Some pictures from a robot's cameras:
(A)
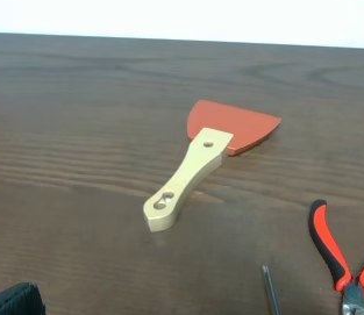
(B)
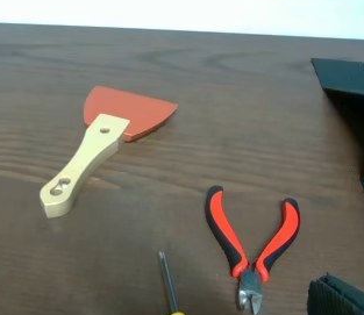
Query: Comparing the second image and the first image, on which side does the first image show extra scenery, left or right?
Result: Left.
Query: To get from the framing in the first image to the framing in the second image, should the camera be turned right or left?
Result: Right.
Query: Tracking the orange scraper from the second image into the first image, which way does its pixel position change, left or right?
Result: Right.
